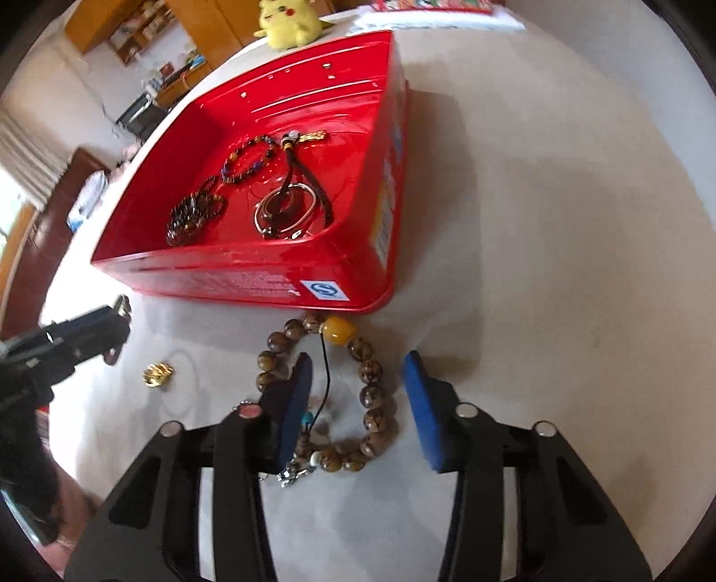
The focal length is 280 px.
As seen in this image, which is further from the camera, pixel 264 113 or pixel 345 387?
pixel 264 113

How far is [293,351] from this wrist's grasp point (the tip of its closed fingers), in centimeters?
3.8

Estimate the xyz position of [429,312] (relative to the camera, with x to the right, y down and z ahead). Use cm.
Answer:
(3.4, 0.9, 12.9)

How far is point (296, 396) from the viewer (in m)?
0.090

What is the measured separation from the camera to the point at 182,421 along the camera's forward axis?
0.141 m

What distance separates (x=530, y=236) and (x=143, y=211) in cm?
32.2

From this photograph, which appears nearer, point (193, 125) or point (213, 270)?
point (213, 270)

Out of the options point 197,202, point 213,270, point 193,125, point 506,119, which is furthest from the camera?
point 193,125

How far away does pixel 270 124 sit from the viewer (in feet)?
0.808

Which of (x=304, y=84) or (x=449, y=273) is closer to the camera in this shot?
(x=449, y=273)

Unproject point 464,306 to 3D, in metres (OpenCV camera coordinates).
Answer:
(0.050, 0.006, 0.125)

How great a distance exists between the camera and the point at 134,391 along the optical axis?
0.163 meters

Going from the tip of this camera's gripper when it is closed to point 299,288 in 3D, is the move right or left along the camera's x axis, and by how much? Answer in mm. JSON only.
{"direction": "left", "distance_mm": 26}

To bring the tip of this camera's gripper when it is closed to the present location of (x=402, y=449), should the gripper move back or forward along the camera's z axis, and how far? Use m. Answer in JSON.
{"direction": "back", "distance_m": 0.022}

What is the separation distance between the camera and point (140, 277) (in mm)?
146

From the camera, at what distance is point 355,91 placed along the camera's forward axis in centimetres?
21.8

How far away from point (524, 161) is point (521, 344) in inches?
4.94

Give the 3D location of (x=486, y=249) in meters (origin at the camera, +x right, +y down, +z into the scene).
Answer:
(0.067, -0.023, 0.132)

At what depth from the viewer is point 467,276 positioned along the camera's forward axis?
13.0cm

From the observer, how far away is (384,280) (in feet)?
0.402

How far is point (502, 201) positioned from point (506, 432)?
0.128m

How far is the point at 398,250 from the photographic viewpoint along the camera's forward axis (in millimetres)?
145

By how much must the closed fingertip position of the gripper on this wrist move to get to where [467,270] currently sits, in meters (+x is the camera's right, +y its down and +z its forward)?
(0.054, -0.048, 0.002)

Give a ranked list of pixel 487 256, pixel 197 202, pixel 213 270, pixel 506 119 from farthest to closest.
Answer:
pixel 197 202
pixel 506 119
pixel 487 256
pixel 213 270

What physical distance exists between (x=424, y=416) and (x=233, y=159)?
27.4cm

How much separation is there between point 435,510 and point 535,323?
0.100 metres

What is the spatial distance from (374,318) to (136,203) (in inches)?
9.99
